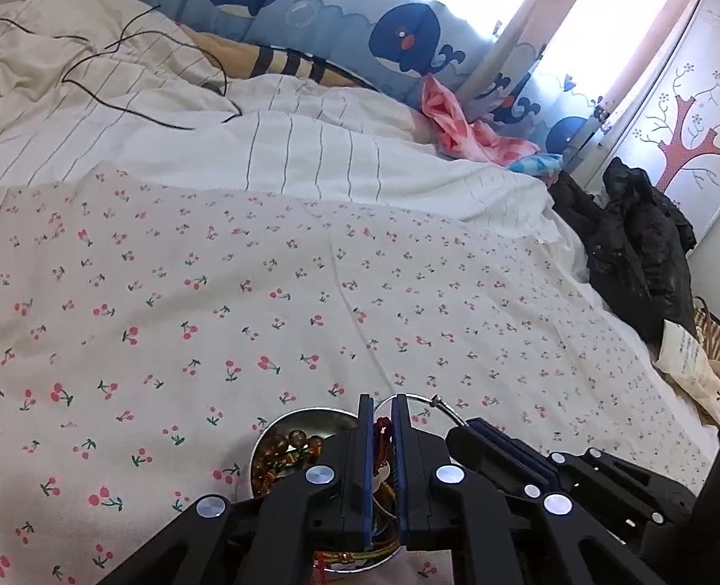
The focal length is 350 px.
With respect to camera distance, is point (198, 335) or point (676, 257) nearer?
point (198, 335)

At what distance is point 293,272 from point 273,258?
0.024m

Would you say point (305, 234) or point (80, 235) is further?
point (305, 234)

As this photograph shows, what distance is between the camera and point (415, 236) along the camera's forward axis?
0.455 m

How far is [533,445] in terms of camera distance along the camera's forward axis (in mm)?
276

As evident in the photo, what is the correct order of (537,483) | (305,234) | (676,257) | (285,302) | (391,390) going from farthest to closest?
(676,257) > (305,234) > (285,302) > (391,390) > (537,483)

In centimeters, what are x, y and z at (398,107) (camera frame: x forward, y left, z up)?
(84.9, -9.6, 49.7)

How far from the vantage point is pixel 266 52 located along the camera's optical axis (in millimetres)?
685

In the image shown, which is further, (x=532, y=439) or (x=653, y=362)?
(x=653, y=362)

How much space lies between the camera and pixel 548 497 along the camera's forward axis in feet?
0.203

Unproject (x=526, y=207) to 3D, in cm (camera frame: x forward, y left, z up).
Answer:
(79.4, -41.2, 21.9)

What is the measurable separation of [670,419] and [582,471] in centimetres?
58.7

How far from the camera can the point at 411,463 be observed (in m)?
0.082

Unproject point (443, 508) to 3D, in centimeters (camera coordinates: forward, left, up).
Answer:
(6.8, -1.9, -4.9)

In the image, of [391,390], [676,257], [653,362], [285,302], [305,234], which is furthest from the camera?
[676,257]

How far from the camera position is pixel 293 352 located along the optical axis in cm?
26.8

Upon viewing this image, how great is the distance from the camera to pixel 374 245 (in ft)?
1.345

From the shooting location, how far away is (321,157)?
519 mm

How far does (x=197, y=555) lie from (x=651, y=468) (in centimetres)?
52.7

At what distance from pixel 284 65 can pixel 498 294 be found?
72.2cm

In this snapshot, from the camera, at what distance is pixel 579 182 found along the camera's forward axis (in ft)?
4.361

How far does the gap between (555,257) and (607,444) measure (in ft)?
1.667

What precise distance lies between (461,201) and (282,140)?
35.1 cm
